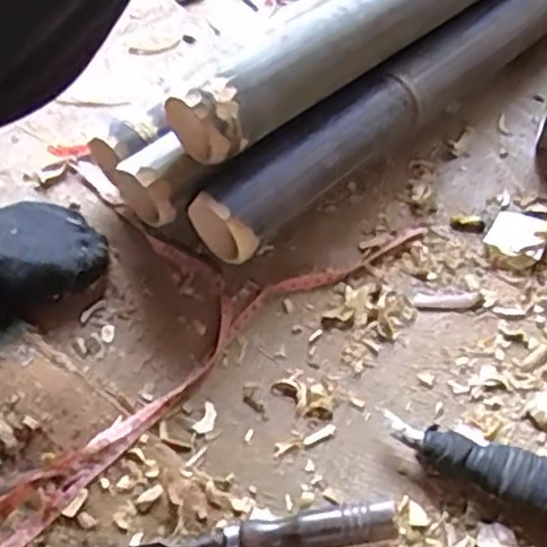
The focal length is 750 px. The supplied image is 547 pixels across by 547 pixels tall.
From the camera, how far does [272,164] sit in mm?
569

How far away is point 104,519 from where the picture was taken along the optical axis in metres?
0.501

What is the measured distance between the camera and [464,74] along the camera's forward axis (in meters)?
0.670

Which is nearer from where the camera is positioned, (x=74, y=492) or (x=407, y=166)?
(x=74, y=492)

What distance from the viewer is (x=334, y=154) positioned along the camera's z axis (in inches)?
22.87

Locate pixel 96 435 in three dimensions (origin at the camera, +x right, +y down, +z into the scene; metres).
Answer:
(-0.120, 0.111, 0.528)

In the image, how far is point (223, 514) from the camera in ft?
1.628

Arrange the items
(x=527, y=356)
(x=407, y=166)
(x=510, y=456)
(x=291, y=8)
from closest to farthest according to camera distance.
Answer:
(x=510, y=456), (x=527, y=356), (x=407, y=166), (x=291, y=8)

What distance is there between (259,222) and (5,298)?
20.4cm

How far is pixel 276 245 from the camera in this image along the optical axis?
623mm

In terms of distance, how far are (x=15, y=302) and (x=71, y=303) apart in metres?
0.041

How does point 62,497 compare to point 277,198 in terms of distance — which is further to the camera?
point 277,198

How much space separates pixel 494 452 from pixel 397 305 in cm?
13.7

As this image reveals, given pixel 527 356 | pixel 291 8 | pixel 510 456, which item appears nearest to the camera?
pixel 510 456

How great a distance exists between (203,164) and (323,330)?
0.511 feet

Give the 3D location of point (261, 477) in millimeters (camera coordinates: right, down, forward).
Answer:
(-7, 138, 514)

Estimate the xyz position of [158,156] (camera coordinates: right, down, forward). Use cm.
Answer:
(-8.6, -8.9, 57.0)

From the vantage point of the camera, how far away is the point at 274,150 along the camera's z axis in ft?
1.880

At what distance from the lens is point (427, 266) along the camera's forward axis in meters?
0.602

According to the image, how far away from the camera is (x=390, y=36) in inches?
23.97

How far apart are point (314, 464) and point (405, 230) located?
214 mm

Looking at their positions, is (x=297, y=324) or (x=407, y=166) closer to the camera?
(x=297, y=324)

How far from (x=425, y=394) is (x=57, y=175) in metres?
0.373
